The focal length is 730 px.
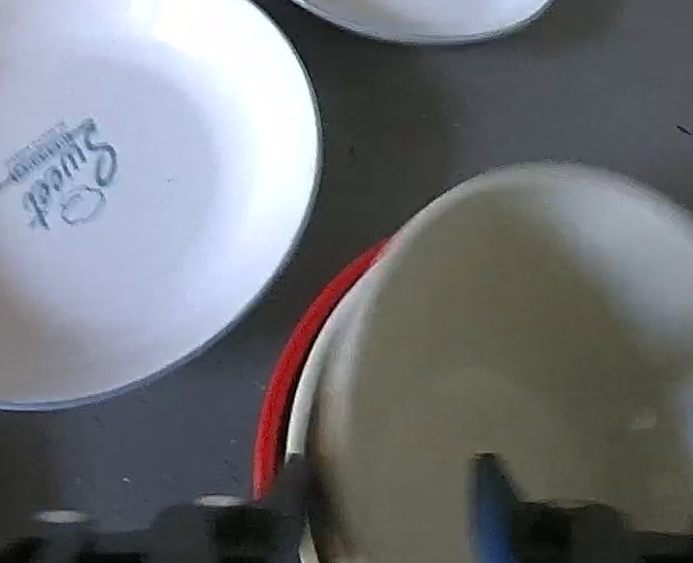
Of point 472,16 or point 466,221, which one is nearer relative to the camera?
point 466,221

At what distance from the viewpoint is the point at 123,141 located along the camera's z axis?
29.3 centimetres

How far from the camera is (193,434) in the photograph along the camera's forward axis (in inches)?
10.07

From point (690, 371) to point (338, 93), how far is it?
0.203m

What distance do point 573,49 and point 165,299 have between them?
253mm

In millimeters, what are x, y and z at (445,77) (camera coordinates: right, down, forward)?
(48, -100, 339)

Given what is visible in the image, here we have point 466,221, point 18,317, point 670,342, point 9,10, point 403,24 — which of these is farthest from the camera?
point 403,24

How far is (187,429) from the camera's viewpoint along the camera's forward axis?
256 mm

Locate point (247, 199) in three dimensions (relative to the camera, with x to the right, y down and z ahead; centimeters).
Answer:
(-3.9, -3.2, 27.8)

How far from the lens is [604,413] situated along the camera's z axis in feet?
0.650

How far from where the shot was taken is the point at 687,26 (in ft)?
1.296

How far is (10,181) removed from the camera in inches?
10.97

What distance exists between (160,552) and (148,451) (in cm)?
17.5

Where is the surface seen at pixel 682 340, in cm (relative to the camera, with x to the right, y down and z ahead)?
(9.7, 1.7, 19.2)

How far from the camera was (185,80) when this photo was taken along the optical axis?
0.302 meters

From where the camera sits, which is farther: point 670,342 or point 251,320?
point 251,320

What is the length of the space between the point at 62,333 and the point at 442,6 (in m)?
0.243

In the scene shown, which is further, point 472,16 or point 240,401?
point 472,16

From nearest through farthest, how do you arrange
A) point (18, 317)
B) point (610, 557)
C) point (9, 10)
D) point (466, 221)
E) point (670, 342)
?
point (610, 557) < point (466, 221) < point (670, 342) < point (18, 317) < point (9, 10)

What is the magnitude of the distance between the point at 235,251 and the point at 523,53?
193 millimetres

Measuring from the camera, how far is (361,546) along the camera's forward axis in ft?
0.413

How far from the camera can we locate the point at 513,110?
339 mm

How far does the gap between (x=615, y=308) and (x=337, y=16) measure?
0.643 feet
